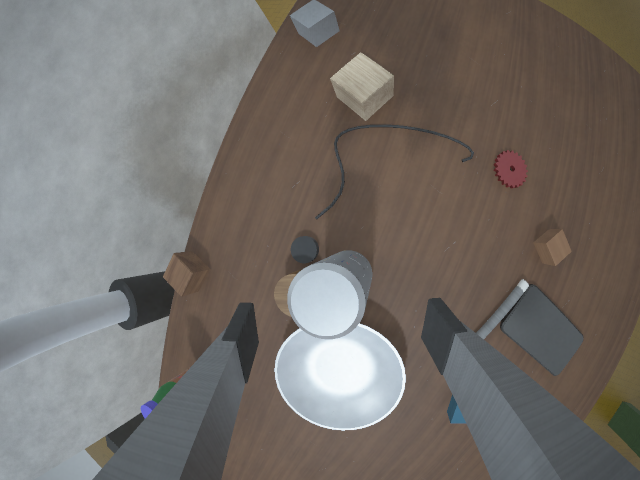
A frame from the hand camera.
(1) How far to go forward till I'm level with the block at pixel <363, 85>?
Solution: 18.7 cm.
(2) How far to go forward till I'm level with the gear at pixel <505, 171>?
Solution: 16.8 cm.
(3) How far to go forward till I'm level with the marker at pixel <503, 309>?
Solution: 12.5 cm.
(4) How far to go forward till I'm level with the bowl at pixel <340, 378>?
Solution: 15.1 cm.
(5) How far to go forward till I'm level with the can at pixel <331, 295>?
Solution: 6.2 cm.
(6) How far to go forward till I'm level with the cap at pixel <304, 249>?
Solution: 19.5 cm.
